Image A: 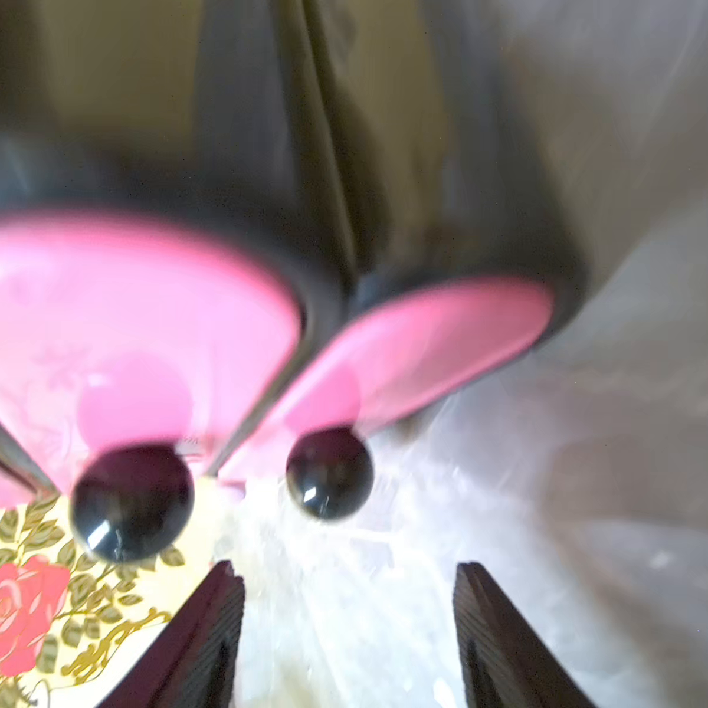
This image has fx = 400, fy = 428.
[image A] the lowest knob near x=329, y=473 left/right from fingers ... 0.4 centimeters left.
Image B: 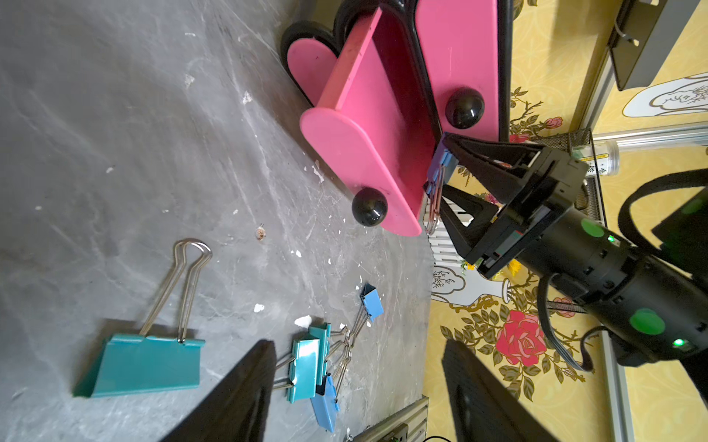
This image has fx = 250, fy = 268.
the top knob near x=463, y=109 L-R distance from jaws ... 8.8 centimeters right.
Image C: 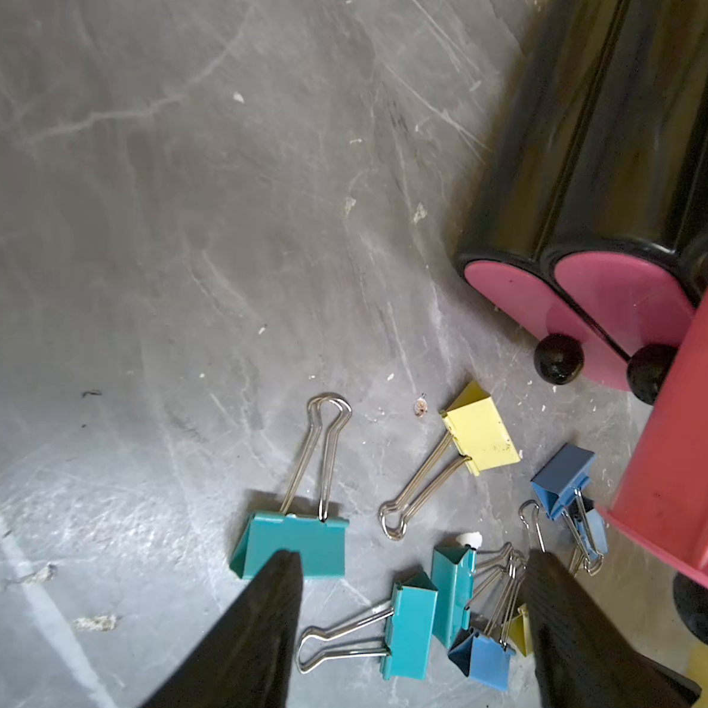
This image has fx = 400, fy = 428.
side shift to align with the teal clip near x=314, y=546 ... 4.5 centimeters left.
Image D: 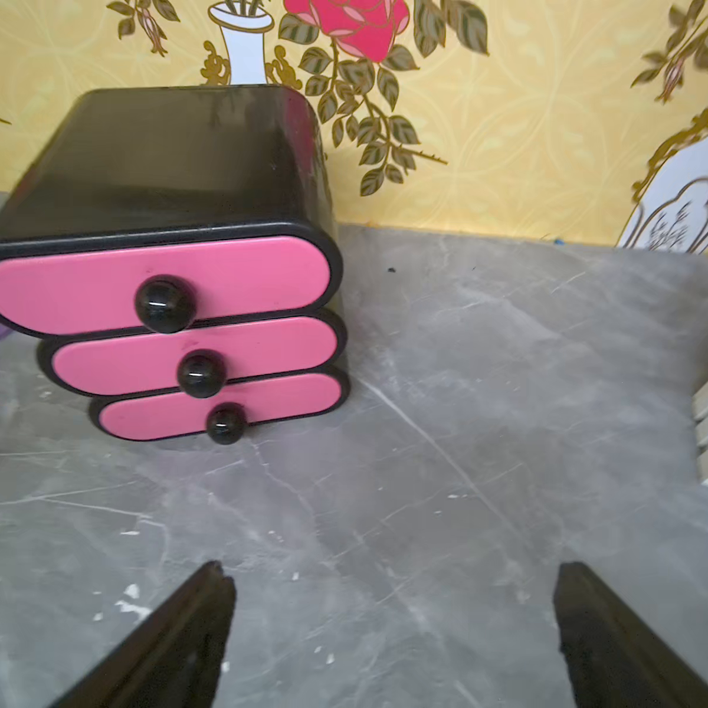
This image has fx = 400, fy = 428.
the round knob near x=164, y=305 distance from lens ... 21.3 centimeters.
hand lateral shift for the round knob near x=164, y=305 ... 12.1 centimeters left.
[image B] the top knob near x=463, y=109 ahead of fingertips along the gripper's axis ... 15.3 centimeters.
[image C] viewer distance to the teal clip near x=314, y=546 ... 19.5 centimeters.
